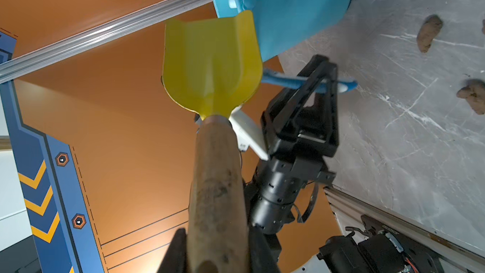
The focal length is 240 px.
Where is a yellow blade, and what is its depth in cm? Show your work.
Location: (204, 86)
Opposite edges: (163, 72), (261, 61)
Span in pixels = sqrt((261 - 163)^2 + (72 - 61)^2) = 99 px
Physical span: about 5.7 cm
Depth = focal length * physical span / span in pixels = 240 * 5.7 / 99 = 13.8 cm
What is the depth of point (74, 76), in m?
0.856
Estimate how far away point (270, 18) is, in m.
0.326
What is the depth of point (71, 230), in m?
0.789
